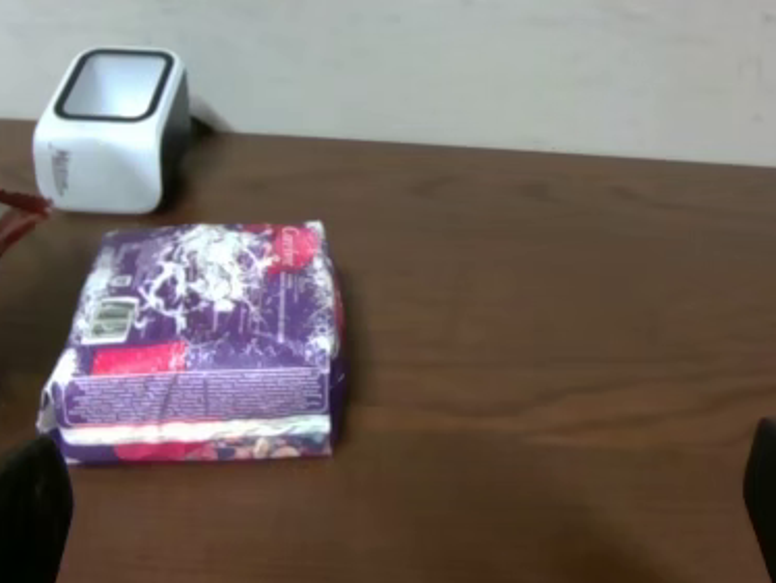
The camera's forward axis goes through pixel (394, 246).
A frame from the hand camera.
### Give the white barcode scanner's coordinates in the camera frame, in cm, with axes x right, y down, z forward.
(-19.0, -8.0, 45.4)

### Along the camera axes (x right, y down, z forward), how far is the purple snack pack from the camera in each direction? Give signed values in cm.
(-7.8, 5.1, 27.0)

